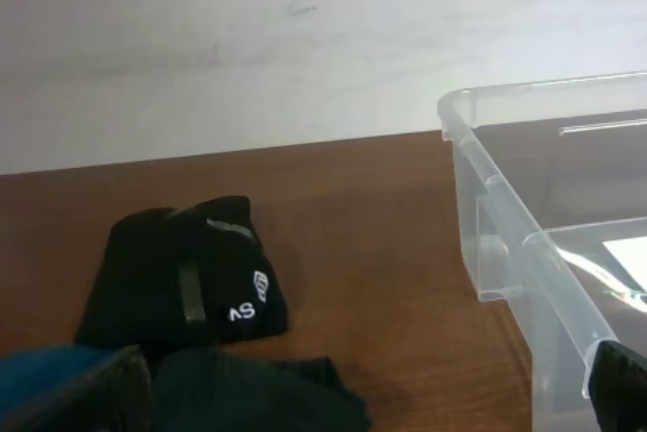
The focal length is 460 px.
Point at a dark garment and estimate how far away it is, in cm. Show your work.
Pixel: (185, 292)
Edges: (91, 297), (267, 261)
Size in pixels = sqrt((267 - 91)^2 + (297 - 261)^2) = 180 px
True size ≈ 12.4 cm
Distance = focal length * true size / size in pixels = 460 * 12.4 / 180 = 31.7 cm
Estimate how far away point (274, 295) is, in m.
0.33
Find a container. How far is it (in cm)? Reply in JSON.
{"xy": [639, 174], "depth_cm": 38.4}
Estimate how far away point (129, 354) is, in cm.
8.8
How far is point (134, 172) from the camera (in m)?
0.59
